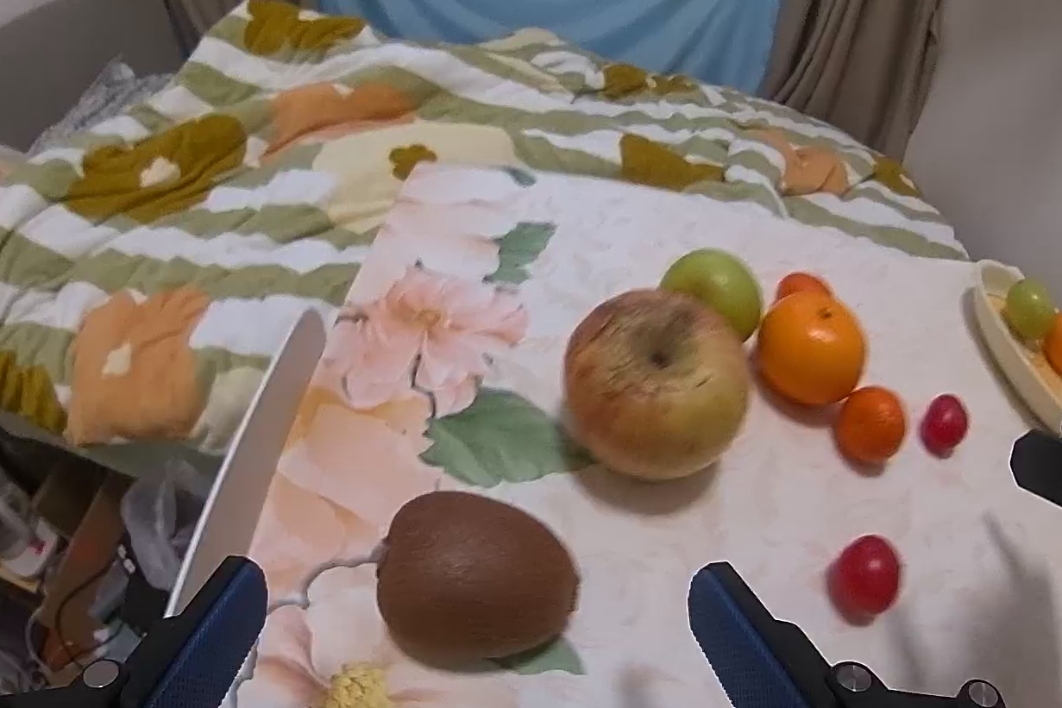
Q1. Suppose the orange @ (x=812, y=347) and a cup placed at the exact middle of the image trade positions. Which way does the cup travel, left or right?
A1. right

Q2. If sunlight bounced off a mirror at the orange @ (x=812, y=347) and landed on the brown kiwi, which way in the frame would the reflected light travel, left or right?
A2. left

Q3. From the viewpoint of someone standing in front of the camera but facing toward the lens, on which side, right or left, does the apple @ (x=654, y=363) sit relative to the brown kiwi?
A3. left

